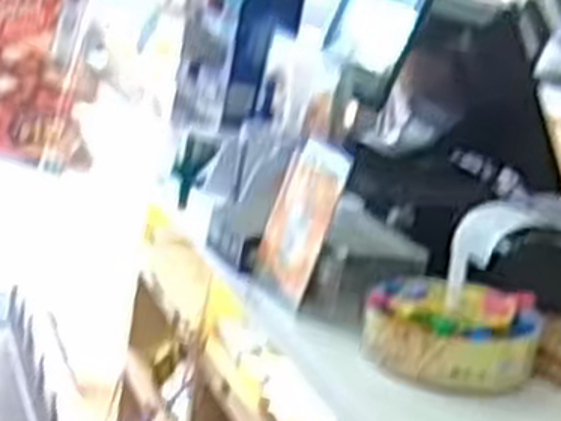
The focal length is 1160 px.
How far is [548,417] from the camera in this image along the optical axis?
1.431 m

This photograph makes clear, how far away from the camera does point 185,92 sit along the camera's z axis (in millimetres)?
2246

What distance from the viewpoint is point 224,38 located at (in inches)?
82.93

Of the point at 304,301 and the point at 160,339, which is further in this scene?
the point at 160,339

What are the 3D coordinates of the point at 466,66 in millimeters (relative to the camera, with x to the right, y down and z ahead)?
(254, -199, 1688)

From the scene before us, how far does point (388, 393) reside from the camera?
1451mm

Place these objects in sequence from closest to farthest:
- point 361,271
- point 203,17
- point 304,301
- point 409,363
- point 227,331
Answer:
point 409,363, point 304,301, point 361,271, point 227,331, point 203,17

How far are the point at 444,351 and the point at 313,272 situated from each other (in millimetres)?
219

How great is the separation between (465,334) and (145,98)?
67.18 inches

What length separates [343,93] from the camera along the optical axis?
1.694 m

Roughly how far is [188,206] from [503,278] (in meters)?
0.521

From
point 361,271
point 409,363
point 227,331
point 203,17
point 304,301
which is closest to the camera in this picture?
point 409,363

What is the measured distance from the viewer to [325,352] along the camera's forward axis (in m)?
1.479

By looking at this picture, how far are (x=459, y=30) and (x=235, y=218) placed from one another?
41.1 centimetres

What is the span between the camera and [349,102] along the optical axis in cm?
170.3

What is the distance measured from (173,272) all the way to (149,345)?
194mm

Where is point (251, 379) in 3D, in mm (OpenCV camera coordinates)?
(-45, 262, 1810)

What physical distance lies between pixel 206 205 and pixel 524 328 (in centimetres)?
59.4

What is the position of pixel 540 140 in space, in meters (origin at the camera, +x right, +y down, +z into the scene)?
(0.366, -0.099, 1.751)

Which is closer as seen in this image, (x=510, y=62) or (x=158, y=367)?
(x=510, y=62)

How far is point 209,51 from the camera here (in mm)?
2175

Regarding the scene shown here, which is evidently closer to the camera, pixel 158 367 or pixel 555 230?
pixel 555 230

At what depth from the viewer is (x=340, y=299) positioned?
1486 millimetres
